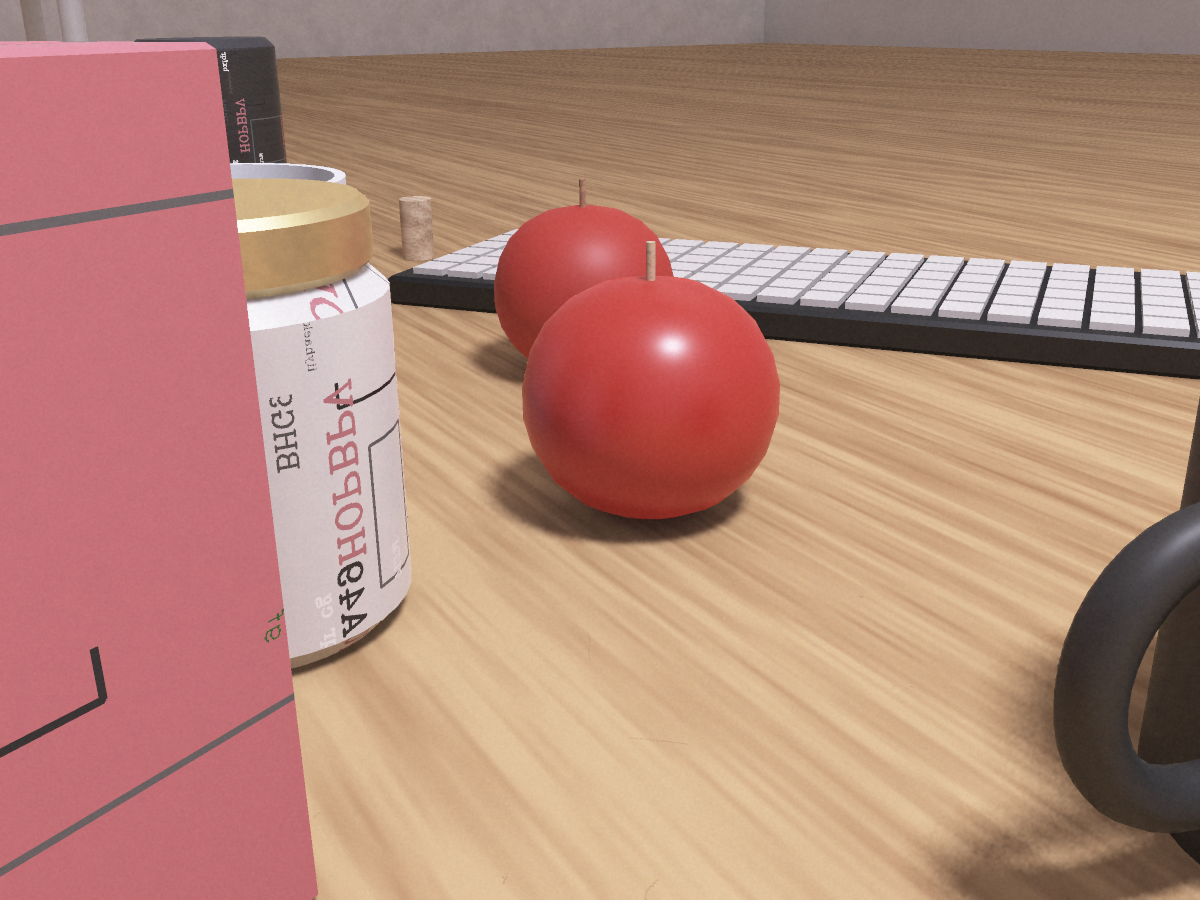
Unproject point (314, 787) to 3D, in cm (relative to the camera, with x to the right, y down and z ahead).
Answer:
(-5.2, 6.2, 21.4)

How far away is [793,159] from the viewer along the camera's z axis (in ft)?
3.556

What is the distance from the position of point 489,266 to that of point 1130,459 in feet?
1.020

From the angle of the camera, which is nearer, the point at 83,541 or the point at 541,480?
the point at 83,541

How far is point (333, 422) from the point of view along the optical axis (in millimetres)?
237

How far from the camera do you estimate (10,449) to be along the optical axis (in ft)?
0.427

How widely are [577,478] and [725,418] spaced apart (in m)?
0.042

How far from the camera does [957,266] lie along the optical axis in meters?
0.552

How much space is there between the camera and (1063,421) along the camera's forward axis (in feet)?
1.302

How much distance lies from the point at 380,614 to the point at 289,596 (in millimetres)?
25

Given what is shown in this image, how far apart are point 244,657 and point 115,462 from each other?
0.037 m

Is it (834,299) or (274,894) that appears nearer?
(274,894)

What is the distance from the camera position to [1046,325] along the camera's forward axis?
1.512 feet

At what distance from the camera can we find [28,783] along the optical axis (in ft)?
0.459

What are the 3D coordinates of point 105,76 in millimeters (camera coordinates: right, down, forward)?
(-55, -42, 131)

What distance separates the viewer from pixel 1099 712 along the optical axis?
16.0cm

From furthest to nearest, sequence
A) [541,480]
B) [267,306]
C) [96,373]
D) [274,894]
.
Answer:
[541,480] > [267,306] > [274,894] > [96,373]
